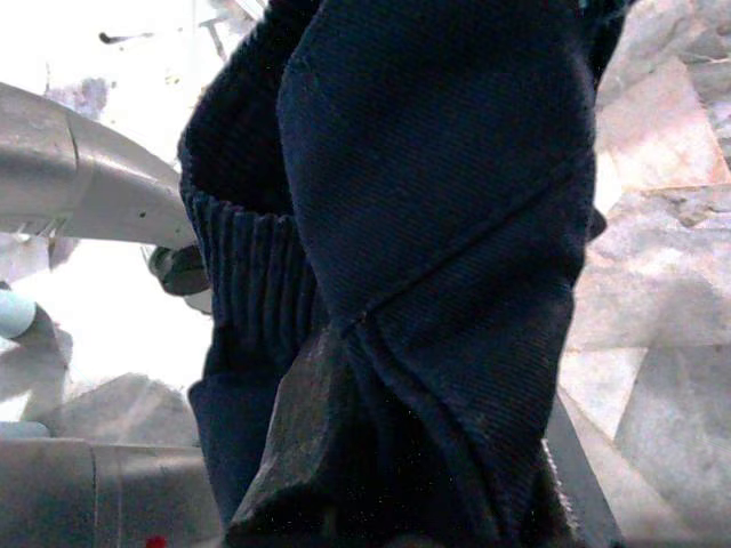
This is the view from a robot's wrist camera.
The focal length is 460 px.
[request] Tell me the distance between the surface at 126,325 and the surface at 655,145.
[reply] The straight-line distance between the surface at 126,325 and the surface at 655,145 is 1135 mm.
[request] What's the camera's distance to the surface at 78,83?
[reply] The range from the camera to the surface at 78,83 is 1196 mm.
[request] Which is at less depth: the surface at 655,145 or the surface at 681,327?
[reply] The surface at 655,145 and the surface at 681,327 differ in depth, and the closer of them is the surface at 681,327.
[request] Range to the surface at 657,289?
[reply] The camera's distance to the surface at 657,289 comes out to 803 mm.
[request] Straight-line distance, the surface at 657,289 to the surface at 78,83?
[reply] Straight-line distance, the surface at 657,289 to the surface at 78,83: 1412 mm.
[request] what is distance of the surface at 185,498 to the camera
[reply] The camera depth at the surface at 185,498 is 308 mm.
